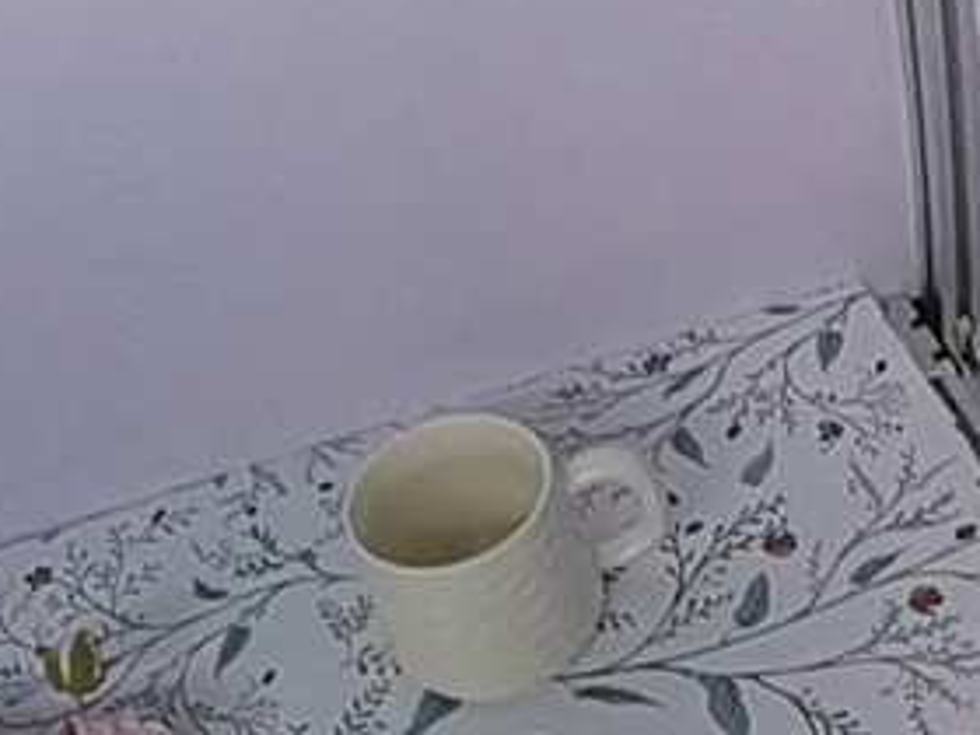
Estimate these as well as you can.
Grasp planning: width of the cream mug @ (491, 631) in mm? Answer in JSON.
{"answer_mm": 127}
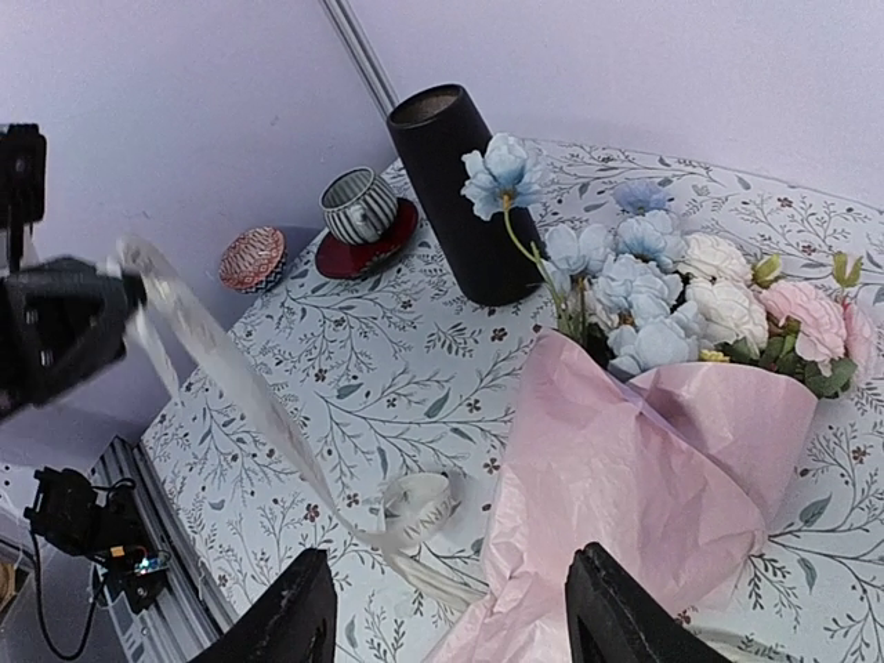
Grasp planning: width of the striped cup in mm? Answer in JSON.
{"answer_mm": 97}
